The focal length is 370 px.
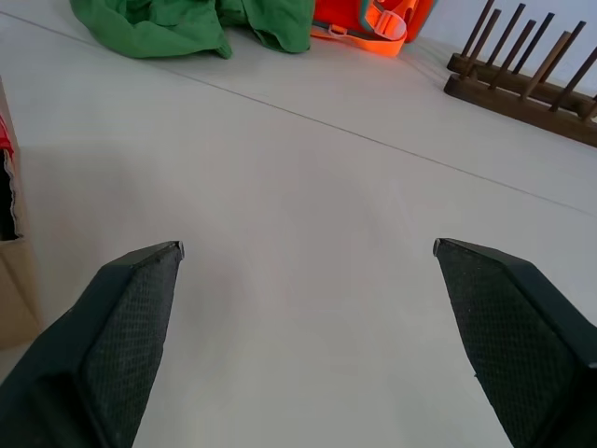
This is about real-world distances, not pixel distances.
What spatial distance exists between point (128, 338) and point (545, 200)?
38.4cm

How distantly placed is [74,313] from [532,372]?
0.266 feet

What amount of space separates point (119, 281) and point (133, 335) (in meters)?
0.011

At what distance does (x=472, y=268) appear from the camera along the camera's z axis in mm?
85

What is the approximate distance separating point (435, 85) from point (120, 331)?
0.534m

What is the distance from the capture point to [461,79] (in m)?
0.482

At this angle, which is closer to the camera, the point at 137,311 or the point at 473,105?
the point at 137,311

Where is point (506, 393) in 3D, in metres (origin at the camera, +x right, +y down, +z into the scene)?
(0.042, 0.033, 0.071)

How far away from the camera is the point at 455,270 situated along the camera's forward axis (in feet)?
0.309

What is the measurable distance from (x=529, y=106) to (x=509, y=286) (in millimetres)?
510

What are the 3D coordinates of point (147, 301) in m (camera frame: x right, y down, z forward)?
(-0.032, 0.017, 0.079)

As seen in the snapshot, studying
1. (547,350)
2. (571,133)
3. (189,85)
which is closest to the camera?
(547,350)

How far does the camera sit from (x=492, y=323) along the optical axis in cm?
7.6

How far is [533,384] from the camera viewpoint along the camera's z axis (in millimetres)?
64

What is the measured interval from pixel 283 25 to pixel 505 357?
46.0 cm

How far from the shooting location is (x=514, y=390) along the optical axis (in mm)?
69

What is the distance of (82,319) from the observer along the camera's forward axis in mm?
62

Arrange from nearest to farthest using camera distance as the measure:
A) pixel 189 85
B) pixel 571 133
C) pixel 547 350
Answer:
pixel 547 350 < pixel 189 85 < pixel 571 133

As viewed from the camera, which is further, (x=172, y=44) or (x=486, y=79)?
(x=486, y=79)

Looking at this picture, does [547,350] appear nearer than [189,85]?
Yes

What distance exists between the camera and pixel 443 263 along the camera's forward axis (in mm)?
102

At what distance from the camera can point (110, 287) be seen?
0.069 metres

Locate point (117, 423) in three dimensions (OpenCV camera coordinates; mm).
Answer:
(-31, 35, 64)
